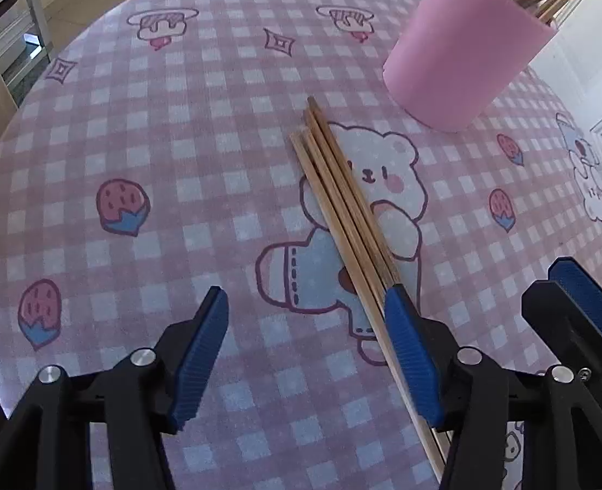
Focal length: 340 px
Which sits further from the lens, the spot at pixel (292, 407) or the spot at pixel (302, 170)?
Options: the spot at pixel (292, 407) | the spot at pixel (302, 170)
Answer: the spot at pixel (302, 170)
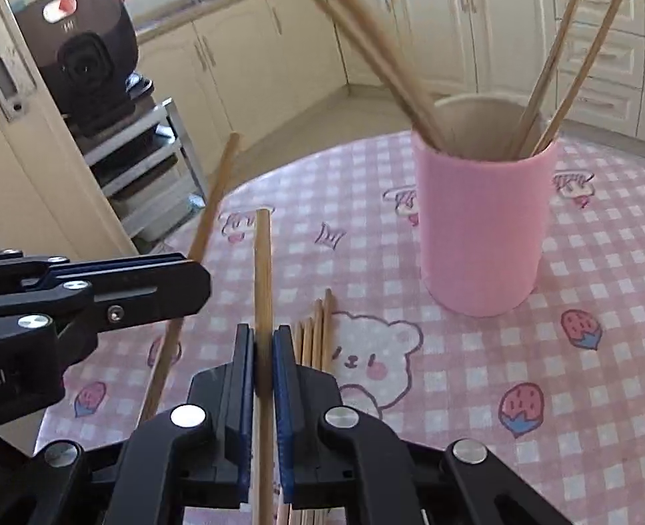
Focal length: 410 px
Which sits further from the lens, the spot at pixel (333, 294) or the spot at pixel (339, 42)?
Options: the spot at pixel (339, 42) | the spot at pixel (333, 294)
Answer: the spot at pixel (339, 42)
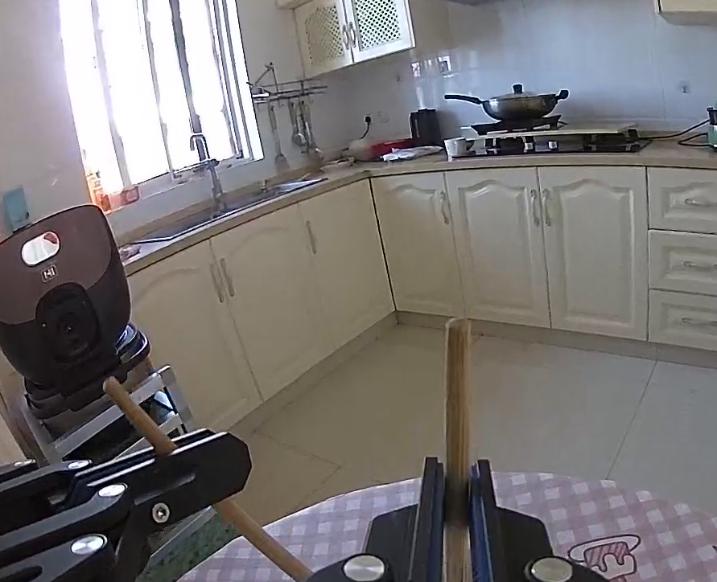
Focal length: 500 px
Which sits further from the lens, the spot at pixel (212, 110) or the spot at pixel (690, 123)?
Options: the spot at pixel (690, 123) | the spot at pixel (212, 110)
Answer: the spot at pixel (212, 110)
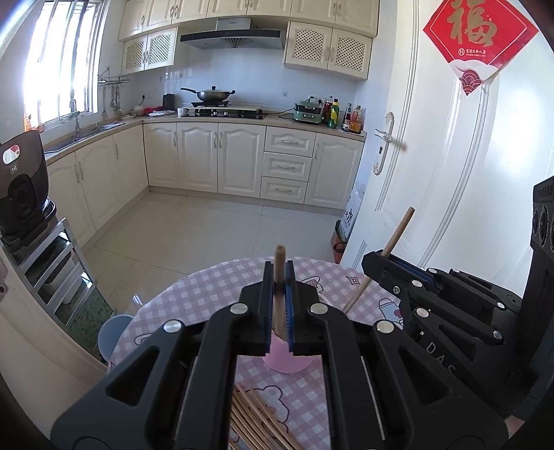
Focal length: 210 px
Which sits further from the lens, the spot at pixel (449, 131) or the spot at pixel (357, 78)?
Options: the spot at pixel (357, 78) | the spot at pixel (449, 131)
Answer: the spot at pixel (357, 78)
